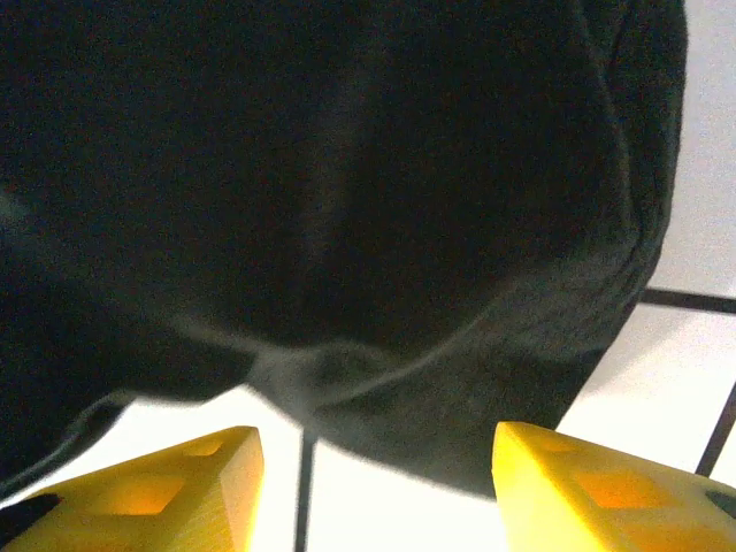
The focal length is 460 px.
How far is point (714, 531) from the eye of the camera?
5.5cm

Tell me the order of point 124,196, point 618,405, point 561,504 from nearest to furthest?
point 561,504
point 124,196
point 618,405

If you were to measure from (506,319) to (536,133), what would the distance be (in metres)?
0.04

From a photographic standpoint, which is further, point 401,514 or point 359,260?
point 401,514

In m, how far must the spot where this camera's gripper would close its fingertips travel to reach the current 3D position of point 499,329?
0.04

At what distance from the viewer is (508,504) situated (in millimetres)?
83

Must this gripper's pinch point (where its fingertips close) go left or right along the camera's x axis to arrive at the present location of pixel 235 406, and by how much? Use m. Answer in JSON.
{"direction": "left", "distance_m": 0.036}

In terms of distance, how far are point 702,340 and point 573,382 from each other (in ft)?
0.10

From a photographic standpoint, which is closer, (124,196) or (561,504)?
(561,504)

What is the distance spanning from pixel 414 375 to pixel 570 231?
0.04 m

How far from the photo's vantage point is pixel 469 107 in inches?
3.28

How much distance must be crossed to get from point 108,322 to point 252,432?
3.6 cm

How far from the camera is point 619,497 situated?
70 mm

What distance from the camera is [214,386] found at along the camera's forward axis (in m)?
0.10

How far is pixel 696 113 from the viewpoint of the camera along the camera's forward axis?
85 millimetres

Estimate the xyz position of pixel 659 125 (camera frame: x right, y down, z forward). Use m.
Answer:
(0.056, -0.030, 0.086)

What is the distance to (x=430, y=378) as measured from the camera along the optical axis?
10.4cm

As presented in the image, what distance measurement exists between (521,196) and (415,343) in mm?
35

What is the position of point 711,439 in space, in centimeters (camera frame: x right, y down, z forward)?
(8.3, 3.9, 10.9)

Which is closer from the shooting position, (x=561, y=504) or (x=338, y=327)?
(x=561, y=504)

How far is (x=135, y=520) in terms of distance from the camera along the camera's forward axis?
0.192 ft

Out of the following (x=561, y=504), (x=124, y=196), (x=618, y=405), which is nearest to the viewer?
(x=561, y=504)

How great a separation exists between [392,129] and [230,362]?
0.06 meters

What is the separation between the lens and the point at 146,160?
83 mm

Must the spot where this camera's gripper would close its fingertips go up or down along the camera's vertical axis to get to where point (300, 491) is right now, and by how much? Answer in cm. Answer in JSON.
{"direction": "down", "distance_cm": 2.3}

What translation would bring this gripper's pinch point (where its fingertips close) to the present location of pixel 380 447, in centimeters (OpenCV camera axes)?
(0.1, 0.7, 1.8)

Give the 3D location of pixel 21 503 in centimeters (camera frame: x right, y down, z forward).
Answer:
(-4.9, 3.1, 6.4)
